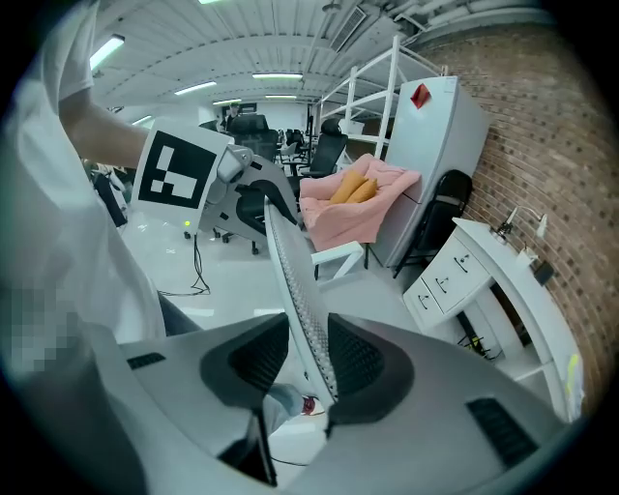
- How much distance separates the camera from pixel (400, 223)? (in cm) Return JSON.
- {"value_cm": 100.3}
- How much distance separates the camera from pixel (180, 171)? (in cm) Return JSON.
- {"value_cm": 9.4}
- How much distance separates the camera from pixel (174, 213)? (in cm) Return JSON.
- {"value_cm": 10.6}
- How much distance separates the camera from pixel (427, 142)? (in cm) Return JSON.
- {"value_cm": 66.3}
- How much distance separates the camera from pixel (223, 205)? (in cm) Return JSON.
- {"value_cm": 15.1}
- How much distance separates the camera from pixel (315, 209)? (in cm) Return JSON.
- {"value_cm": 112.6}
